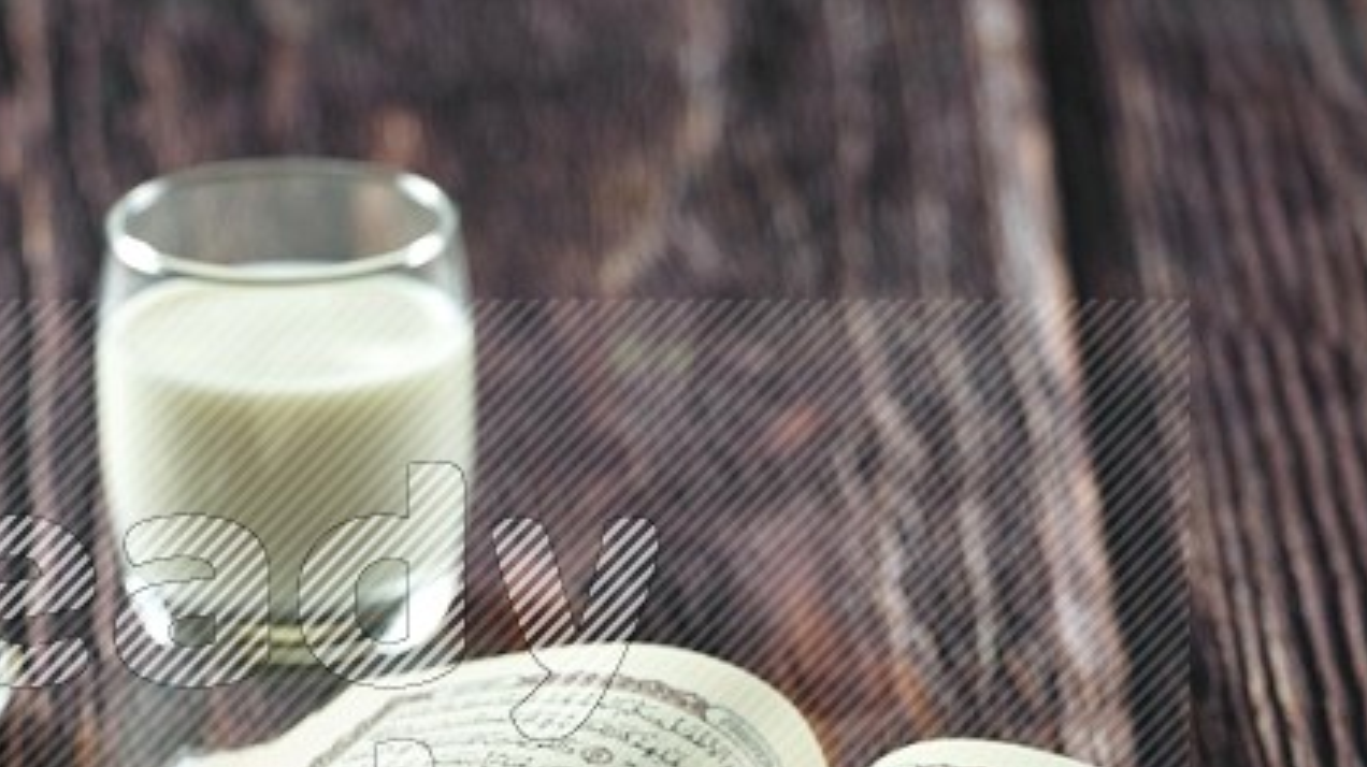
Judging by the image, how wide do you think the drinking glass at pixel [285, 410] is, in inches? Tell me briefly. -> To grasp the drinking glass at pixel [285, 410], the gripper must open about 3.0 inches.
